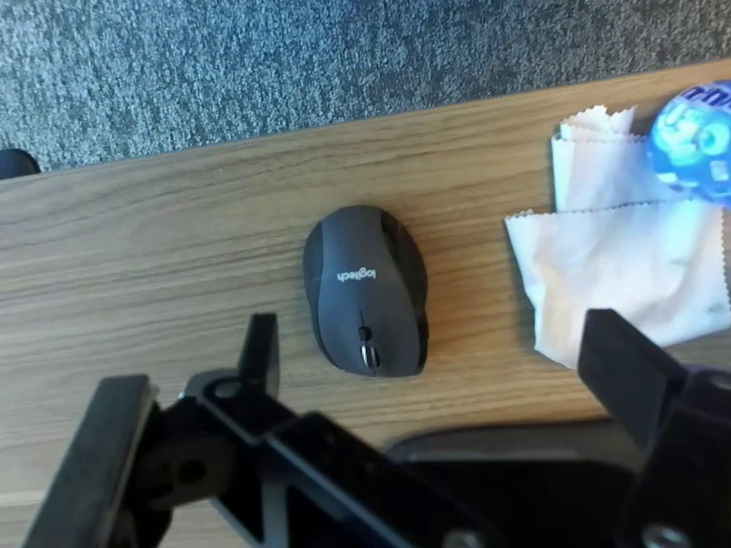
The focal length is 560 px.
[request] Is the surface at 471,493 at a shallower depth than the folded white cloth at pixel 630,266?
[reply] Yes
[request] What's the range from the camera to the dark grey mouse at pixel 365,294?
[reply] Roughly 28.9 cm
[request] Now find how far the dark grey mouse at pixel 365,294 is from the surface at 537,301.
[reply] Roughly 9.4 cm
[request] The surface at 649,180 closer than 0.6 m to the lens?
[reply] Yes
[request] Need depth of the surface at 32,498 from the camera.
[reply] Roughly 39.9 cm
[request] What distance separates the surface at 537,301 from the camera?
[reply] Roughly 30.6 cm
